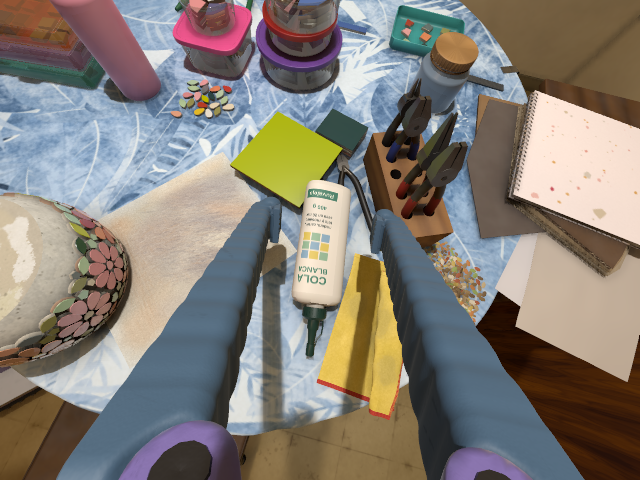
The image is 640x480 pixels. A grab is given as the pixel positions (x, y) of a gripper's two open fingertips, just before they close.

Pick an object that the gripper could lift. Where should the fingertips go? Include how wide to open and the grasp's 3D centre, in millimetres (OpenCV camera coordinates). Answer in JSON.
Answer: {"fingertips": [[289, 262], [350, 270]], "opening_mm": 90, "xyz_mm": [0, 39, 377]}

